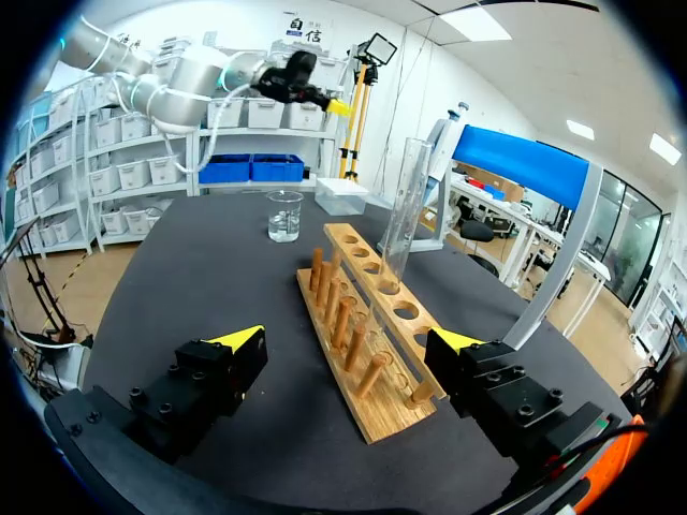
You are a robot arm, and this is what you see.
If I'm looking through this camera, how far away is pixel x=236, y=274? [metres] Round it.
Around 0.31 metres

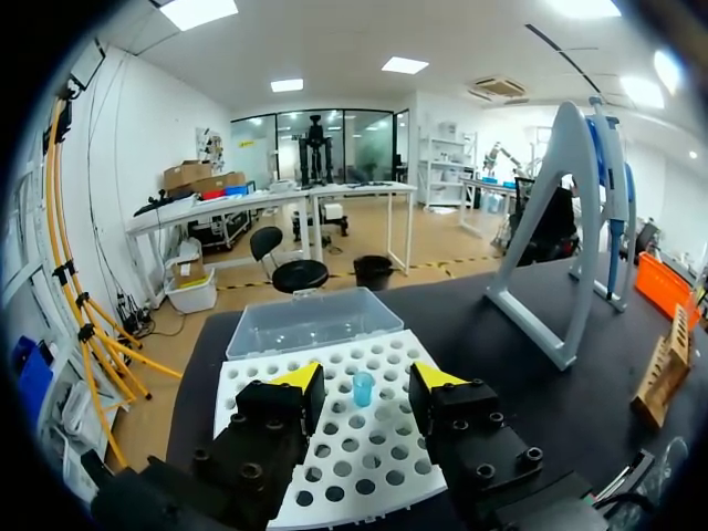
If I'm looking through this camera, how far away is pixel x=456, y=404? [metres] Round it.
Around 0.07 metres

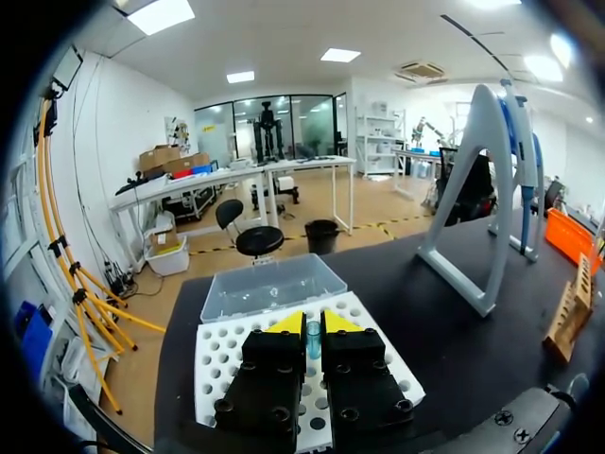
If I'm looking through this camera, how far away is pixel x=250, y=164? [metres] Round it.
Around 1.48 metres

